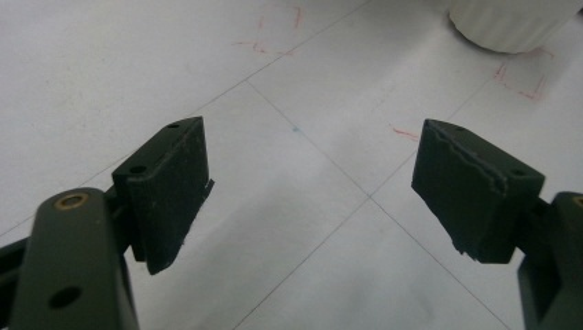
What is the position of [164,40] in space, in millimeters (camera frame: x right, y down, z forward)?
(-75, -74, 177)

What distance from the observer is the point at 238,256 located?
124mm

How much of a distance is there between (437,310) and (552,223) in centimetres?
7.1

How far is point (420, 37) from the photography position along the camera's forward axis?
0.19m

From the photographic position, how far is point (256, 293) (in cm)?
11.8

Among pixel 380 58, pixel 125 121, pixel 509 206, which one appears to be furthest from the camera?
pixel 380 58

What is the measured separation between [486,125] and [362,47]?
0.271ft

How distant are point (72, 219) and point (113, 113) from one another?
0.10 metres

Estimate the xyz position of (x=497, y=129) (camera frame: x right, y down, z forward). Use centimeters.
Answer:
(11.0, -1.8, 15.7)

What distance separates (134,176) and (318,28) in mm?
156

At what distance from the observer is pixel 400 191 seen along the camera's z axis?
0.14m

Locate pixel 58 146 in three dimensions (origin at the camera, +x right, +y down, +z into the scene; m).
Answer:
(-0.112, -0.009, 0.143)

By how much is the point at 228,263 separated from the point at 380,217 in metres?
0.07

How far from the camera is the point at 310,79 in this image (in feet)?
0.55

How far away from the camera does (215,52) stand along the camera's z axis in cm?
17.4

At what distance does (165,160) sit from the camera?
0.255 ft

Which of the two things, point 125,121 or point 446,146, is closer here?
point 446,146

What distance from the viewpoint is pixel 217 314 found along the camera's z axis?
11.4 centimetres

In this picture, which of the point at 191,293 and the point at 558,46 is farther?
the point at 558,46

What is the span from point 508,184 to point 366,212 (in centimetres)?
7.2

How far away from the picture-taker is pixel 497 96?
168mm

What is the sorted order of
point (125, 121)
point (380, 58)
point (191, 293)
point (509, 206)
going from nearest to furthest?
point (509, 206) < point (191, 293) < point (125, 121) < point (380, 58)

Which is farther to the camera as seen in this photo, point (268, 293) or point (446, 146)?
point (268, 293)
